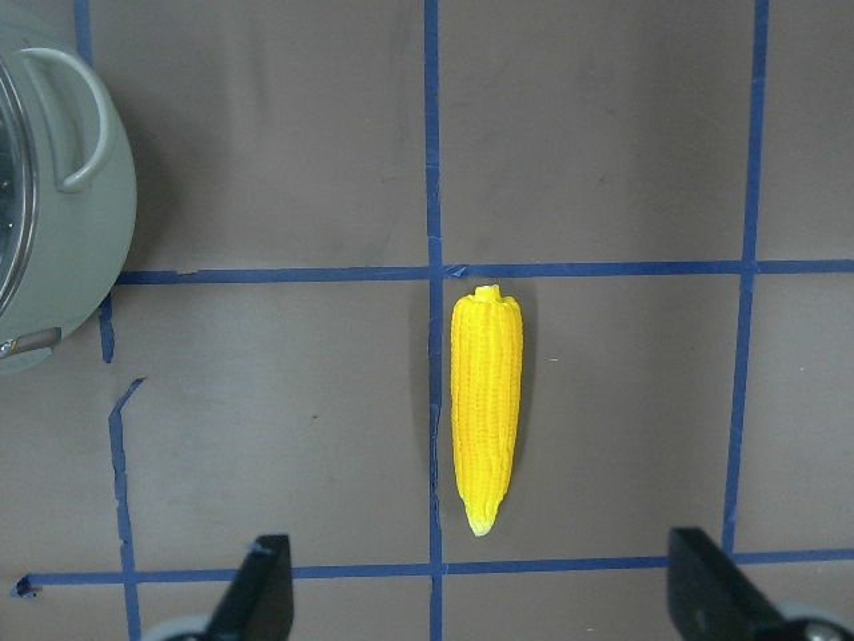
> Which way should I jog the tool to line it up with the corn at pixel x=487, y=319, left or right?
Right
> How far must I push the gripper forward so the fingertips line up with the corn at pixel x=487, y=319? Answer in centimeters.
~27.0 centimeters
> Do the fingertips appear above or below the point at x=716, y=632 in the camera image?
Above
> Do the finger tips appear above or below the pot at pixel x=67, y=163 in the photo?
Below
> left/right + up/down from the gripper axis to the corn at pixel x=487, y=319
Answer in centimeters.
2.5 centimeters to the right; 3.2 centimeters up
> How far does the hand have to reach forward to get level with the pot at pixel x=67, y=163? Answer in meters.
~0.184 meters
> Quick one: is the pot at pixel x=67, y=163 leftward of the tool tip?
Yes
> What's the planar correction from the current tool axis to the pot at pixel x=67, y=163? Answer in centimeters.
20.9 centimeters to the left; 12.5 centimeters up
